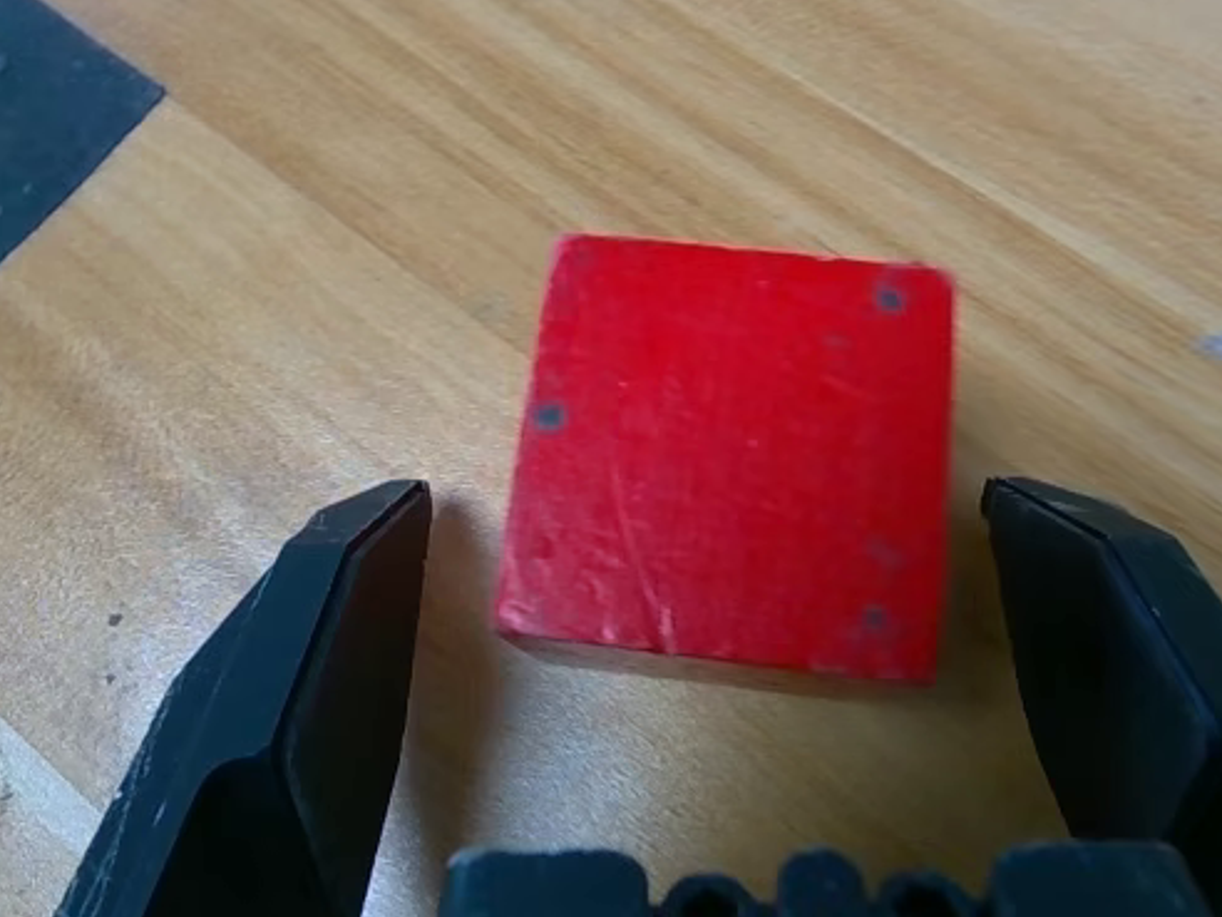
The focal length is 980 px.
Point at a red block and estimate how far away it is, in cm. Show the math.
Location: (731, 453)
Opposite edges: (521, 428), (950, 478)
Span in the image = sqrt((950 - 521)**2 + (478 - 428)**2) = 432 px
True span ~ 4.5 cm
Distance = focal length * true span / span in the image = 980 * 4.5 / 432 = 10.2 cm
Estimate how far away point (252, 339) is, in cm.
14.8
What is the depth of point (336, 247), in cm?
15.2
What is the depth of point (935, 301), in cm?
10.7
